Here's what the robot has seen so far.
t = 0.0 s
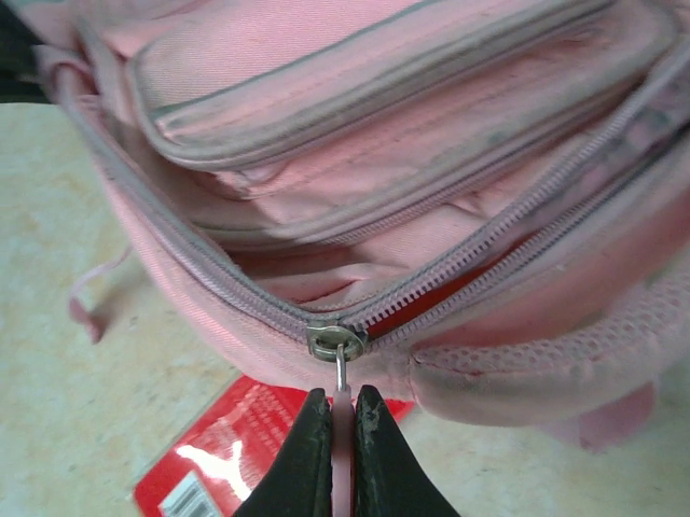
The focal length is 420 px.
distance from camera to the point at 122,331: 281 mm
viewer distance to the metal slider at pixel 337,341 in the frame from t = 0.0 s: 119 mm
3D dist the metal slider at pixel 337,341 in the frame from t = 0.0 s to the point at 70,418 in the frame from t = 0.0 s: 245 mm
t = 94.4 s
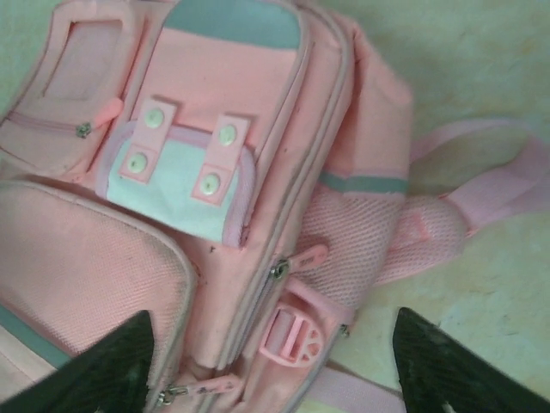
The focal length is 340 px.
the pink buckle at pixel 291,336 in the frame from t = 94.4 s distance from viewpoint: 193 mm
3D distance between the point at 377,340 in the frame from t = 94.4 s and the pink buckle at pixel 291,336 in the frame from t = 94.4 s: 74 mm
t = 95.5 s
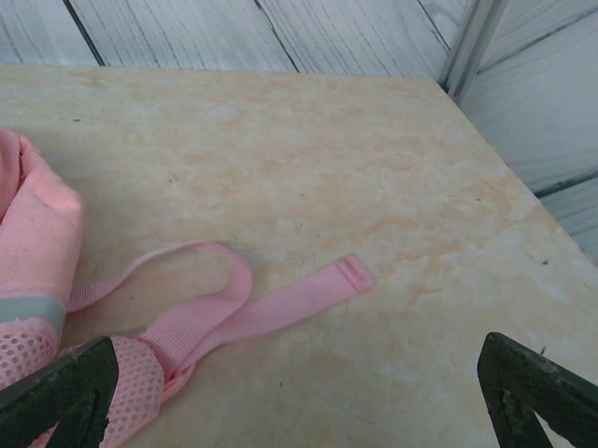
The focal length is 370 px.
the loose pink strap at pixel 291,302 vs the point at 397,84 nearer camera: The loose pink strap at pixel 291,302
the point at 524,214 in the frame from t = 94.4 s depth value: 216 mm
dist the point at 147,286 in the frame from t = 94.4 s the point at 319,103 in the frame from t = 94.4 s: 146 mm
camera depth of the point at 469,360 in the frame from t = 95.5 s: 195 mm
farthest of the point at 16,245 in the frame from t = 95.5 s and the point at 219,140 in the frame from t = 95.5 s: The point at 219,140 in the frame from t = 95.5 s
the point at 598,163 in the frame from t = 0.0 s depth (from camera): 141 mm
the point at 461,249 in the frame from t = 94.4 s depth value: 225 mm
